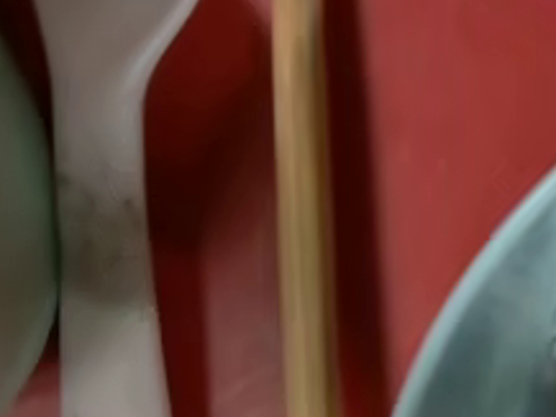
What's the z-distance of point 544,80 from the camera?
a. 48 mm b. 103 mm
b
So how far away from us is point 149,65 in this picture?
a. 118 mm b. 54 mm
a
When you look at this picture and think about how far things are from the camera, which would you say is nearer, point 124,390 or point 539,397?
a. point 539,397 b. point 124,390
a
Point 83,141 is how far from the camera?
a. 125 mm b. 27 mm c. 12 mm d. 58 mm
a
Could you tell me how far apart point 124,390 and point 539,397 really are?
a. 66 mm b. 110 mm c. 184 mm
a
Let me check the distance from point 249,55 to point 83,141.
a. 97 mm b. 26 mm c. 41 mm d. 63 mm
b
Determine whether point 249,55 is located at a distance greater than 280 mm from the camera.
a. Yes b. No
b
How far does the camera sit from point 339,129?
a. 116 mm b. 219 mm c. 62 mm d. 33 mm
a
